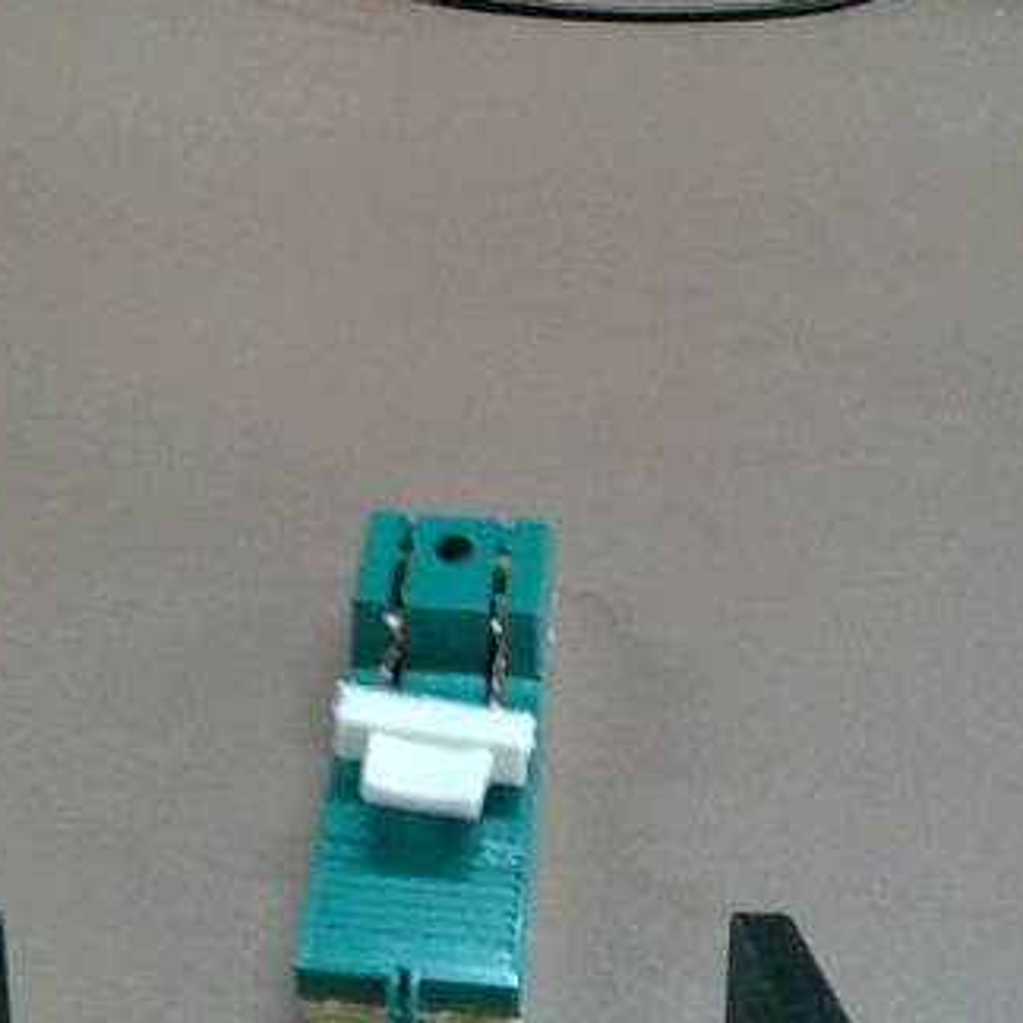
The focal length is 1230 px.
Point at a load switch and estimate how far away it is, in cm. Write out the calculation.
Position in the image: (430, 822)
Endpoints: (329, 768), (537, 785)
Size in the image = √((537 − 329)² + (785 − 768)²) = 209 px
Actual size ≈ 4.3 cm
Distance = focal length × actual size ÷ size in the image = 1230 × 4.3 ÷ 209 = 25.3 cm
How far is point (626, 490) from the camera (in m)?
0.346
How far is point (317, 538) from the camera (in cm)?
33.7
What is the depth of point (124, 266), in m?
0.422
